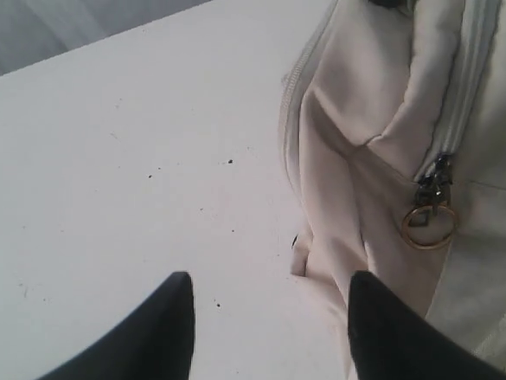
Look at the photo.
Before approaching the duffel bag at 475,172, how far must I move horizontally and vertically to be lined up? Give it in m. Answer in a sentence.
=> The horizontal and vertical correction to target the duffel bag at 475,172 is 0.109 m right and 0.000 m up.
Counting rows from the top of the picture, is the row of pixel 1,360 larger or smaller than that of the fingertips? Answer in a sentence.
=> The row number is larger for pixel 1,360.
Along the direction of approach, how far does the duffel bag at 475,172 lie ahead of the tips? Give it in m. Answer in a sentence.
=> Ignoring sideways offset, the duffel bag at 475,172 is ahead of the fingertips along the approach axis by 0.114 m.
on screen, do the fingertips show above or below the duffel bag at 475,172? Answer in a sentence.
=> In the shot, the fingertips are below the duffel bag at 475,172.
